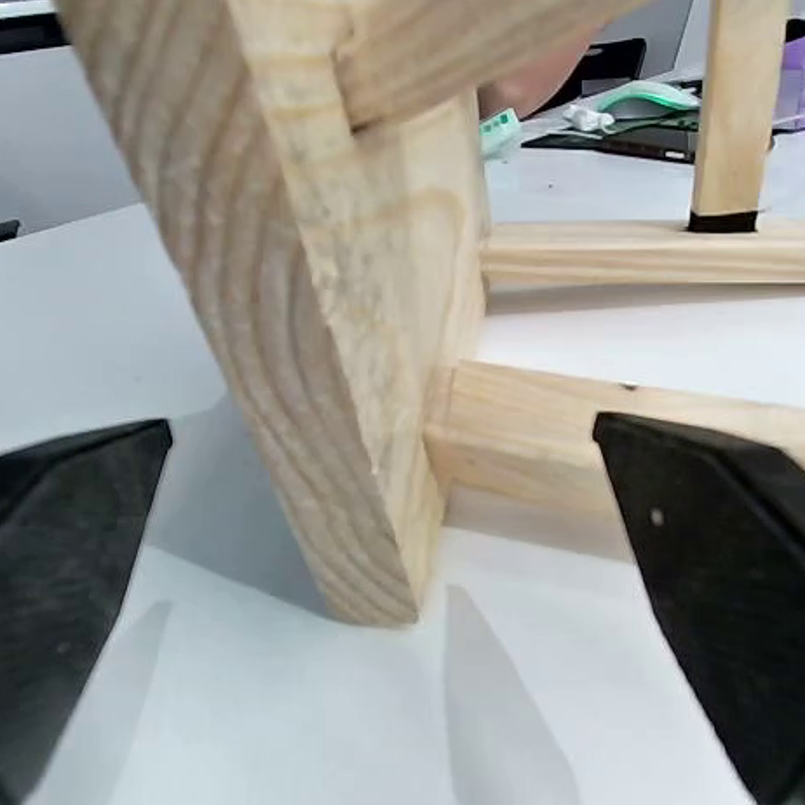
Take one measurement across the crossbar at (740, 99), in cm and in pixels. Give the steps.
Real span ≈ 2.9 cm
Opposite edges: (702, 96), (777, 103)
Span in pixels = √((777 - 702)² + (103 - 96)²) = 75 px
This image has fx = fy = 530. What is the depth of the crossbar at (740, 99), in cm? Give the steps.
Distance = focal length × real span / span in pixels = 530 × 2.9 / 75 = 20.5 cm
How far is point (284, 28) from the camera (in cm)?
7.3
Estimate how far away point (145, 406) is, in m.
0.241
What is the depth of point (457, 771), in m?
0.108
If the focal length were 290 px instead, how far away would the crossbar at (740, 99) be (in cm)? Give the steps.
Distance = focal length × real span / span in pixels = 290 × 2.9 / 75 = 11.2 cm
